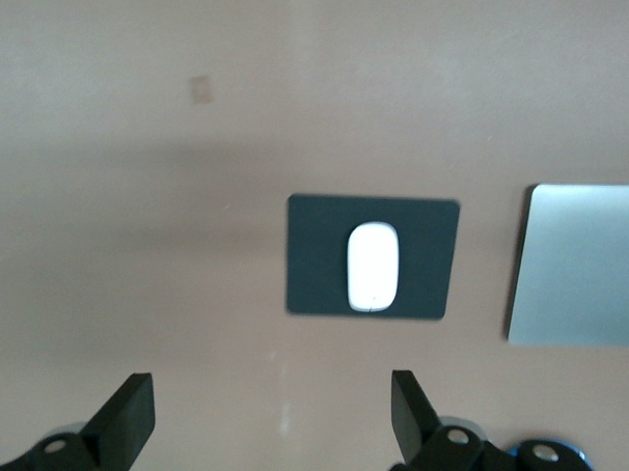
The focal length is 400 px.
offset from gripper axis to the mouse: Right: 10 centimeters, up: 2 centimeters
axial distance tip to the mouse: 33 centimeters
